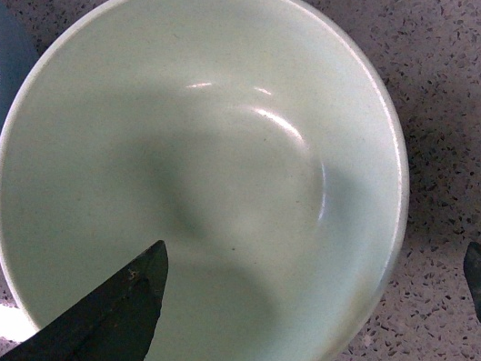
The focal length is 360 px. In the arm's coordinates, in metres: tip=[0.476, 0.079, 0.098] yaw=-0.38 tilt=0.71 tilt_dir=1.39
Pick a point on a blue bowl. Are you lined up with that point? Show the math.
Blue bowl: at (12, 55)
Going straight down, the gripper lands at: (317, 244)
Offset right in the picture: about -0.107 m
Offset up in the picture: about 0.066 m
Picture right, in the arm's axes = (cos(yaw), sin(yaw)) = (cos(-0.38), sin(-0.38)) = (0.929, -0.371)
Picture up, in the arm's axes = (-sin(yaw), cos(yaw)) = (0.371, 0.929)
Move = offset right * picture right + offset up * picture up = -0.107 * (0.929, -0.371) + 0.066 * (0.371, 0.929) = (-0.075, 0.101) m
Target = tip + move = (0.476, 0.079) + (-0.075, 0.101) = (0.401, 0.180) m
Length of the move = sqrt((-0.075)^2 + 0.101^2) = 0.126 m
Lined up (within 0.02 m)? 0.126 >= 0.02, so no
